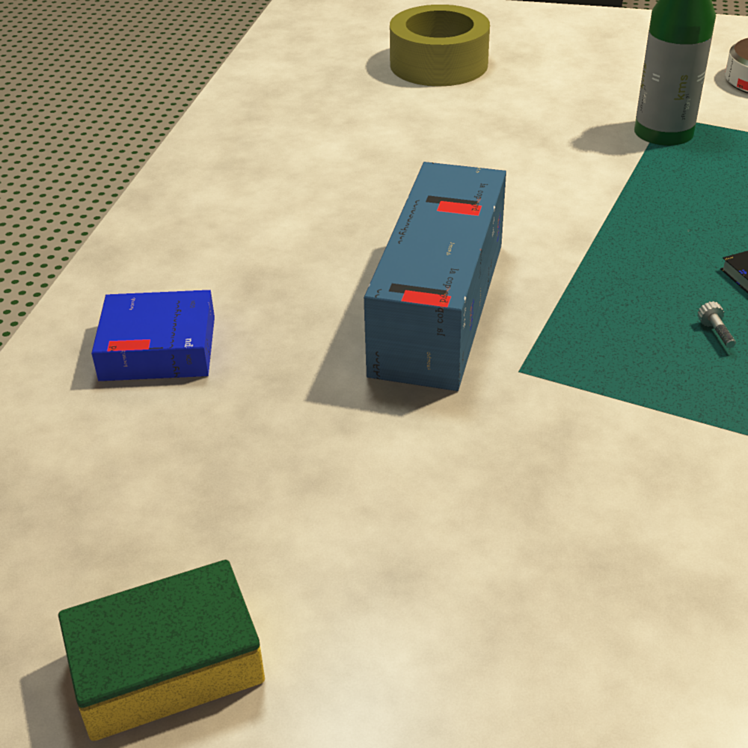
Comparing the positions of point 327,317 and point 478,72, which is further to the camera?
point 478,72

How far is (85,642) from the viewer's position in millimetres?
596

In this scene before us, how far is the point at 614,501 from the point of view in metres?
0.720

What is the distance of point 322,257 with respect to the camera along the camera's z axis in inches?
37.22

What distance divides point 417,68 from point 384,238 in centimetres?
31.0

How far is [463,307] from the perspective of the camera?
0.764 meters

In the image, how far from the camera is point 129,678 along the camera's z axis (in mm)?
578

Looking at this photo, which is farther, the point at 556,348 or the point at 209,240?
the point at 209,240

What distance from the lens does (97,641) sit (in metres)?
0.596

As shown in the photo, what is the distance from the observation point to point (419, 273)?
0.792m

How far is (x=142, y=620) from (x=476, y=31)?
814mm

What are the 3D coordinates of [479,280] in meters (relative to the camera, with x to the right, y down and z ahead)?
(0.081, -0.072, 0.834)

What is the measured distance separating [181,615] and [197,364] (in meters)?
0.255

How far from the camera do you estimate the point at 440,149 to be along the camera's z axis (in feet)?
3.568

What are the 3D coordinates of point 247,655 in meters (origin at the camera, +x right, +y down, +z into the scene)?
(-0.070, 0.155, 0.596)

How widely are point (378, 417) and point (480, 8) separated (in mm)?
763

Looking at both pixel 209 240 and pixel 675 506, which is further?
pixel 209 240
